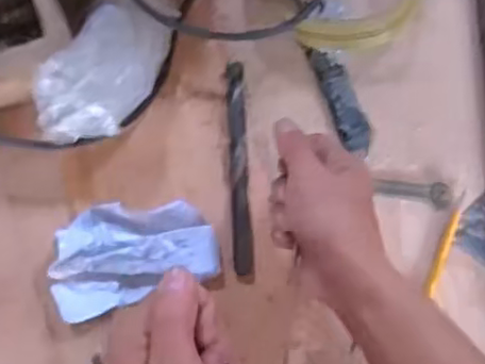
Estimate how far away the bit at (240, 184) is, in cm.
56.9
